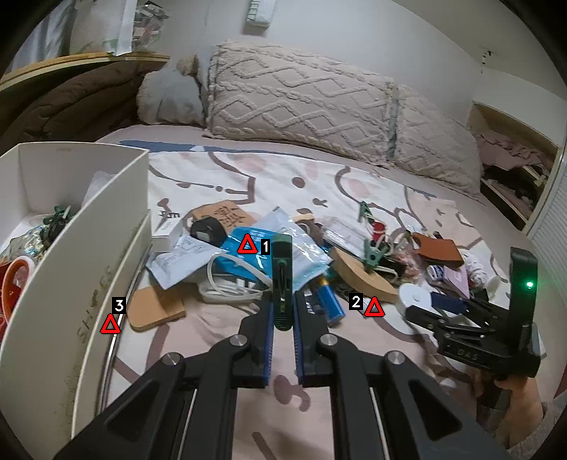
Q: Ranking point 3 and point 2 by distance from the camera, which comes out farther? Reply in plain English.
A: Point 2 is the farther one.
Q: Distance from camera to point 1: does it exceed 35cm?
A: no
